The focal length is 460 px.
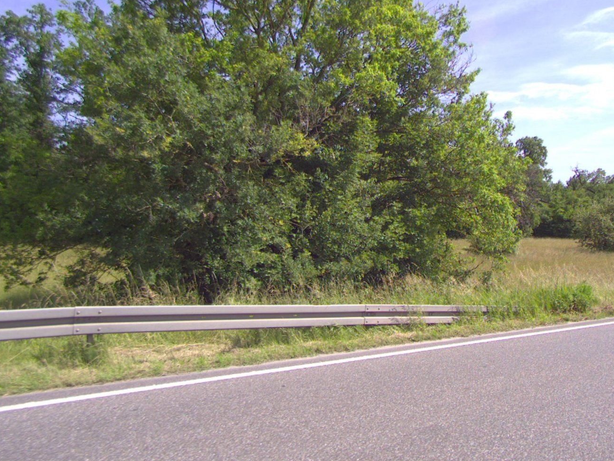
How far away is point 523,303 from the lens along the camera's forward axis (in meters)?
9.05

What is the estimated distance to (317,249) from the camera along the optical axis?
41.9 ft

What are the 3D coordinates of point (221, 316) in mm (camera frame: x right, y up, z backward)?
(-1123, -1092, -6142)

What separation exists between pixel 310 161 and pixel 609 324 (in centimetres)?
867

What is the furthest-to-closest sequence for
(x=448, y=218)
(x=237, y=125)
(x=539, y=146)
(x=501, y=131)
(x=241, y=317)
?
(x=539, y=146)
(x=448, y=218)
(x=501, y=131)
(x=237, y=125)
(x=241, y=317)

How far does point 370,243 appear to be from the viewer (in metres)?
12.9

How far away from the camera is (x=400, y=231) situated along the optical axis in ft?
45.7

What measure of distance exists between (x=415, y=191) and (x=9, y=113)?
1678 inches

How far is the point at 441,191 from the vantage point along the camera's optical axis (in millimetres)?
16230

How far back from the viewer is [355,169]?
12056 millimetres

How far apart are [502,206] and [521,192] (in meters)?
1.47

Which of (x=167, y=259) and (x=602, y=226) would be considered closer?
(x=167, y=259)

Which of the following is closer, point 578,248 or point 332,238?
point 332,238

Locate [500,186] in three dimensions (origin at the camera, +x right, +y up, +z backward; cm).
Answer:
(589, 127, -1393)

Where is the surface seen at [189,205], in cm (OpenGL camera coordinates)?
(-213, 43, -857)

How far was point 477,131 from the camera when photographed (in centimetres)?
1320

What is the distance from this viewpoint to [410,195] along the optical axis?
14.3 meters

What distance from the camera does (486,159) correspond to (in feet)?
42.0

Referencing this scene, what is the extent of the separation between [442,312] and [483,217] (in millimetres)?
8789

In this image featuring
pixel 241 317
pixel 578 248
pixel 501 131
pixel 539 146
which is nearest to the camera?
pixel 241 317

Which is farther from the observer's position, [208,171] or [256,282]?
[256,282]

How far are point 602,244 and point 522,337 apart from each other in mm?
47060

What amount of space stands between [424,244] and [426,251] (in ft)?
0.74
